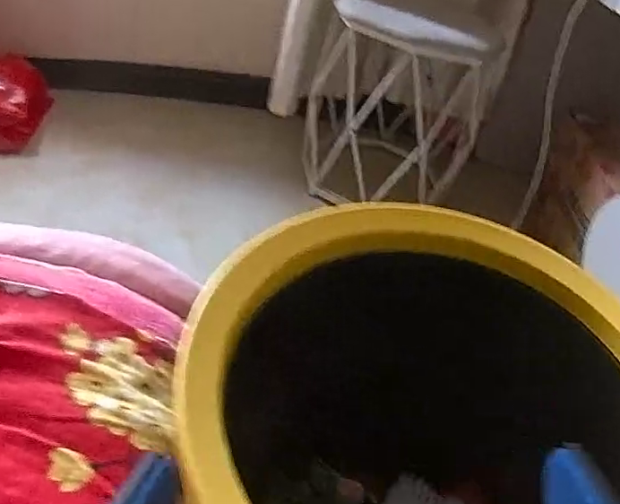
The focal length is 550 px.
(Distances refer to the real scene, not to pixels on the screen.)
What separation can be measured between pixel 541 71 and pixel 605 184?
459 mm

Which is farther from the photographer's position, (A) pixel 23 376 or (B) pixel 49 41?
(B) pixel 49 41

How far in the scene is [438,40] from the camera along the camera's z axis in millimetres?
904

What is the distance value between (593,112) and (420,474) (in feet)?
4.010

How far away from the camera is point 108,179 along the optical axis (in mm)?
1164

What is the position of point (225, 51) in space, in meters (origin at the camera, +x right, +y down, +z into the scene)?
(-0.225, -0.526, 1.372)

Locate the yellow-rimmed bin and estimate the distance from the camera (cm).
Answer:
[212,377], 21.2 cm

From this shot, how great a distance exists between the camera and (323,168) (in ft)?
3.796

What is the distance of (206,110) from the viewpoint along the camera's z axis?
143.3 cm

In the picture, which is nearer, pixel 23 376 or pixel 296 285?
pixel 23 376

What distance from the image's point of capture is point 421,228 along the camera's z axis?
1.050 ft

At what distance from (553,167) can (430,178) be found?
11.27 inches

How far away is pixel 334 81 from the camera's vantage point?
43.88 inches

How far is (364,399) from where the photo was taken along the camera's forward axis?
0.373 m

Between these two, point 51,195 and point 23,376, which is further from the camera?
point 51,195

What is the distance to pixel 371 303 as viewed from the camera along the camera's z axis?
32.5 cm

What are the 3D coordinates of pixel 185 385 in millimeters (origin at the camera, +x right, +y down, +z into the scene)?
(-48, 49, 202)

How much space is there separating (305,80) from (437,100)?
29.1 centimetres
